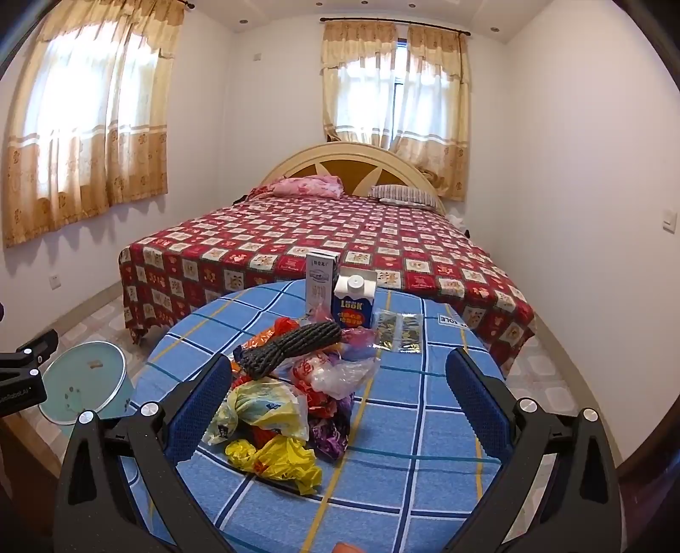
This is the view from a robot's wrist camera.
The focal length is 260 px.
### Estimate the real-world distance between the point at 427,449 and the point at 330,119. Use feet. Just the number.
9

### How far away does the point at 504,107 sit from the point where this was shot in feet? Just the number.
6

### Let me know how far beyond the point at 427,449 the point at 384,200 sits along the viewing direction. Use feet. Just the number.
6

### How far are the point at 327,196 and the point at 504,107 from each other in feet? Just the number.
7

